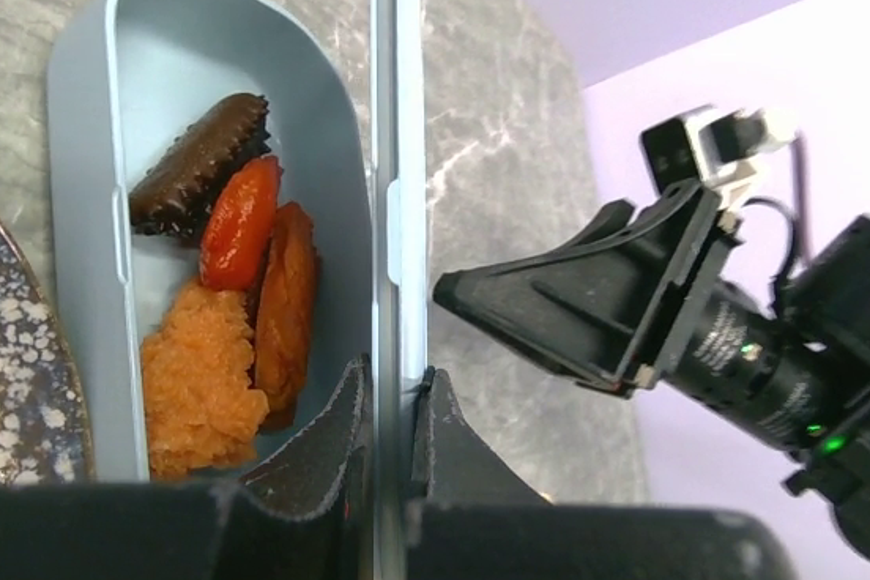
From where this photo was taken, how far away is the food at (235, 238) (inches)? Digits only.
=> 7.9
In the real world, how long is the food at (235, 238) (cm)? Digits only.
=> 4.9
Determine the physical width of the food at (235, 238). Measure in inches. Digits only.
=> 0.9
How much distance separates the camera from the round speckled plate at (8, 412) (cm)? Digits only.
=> 15.2
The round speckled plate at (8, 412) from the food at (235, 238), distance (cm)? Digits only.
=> 8.0
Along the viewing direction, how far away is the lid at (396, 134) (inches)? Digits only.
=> 5.3
